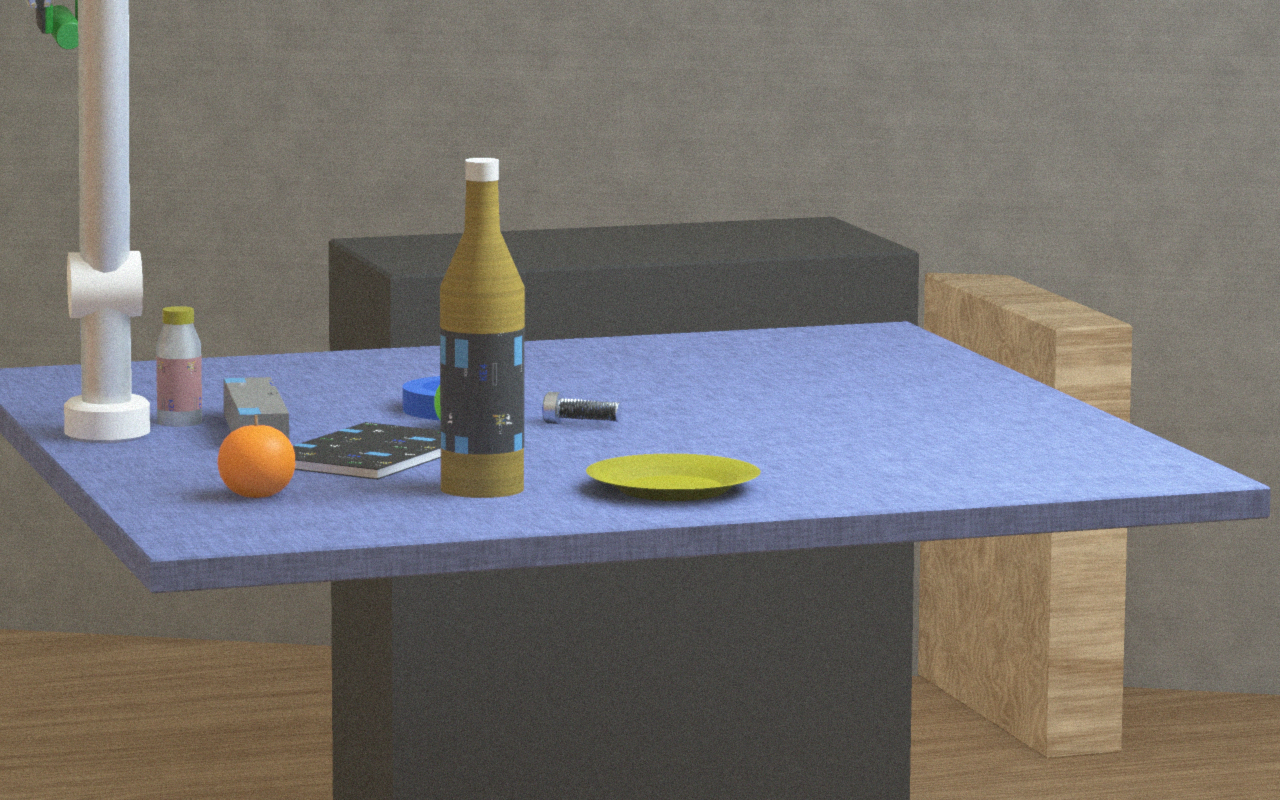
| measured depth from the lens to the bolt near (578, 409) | 4.44 m |
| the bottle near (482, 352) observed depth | 4.09 m |
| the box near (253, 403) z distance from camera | 4.36 m |
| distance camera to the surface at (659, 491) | 4.09 m |
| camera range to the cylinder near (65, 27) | 4.82 m |
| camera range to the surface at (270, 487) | 4.09 m |
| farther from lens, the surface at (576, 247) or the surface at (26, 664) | the surface at (26, 664) |
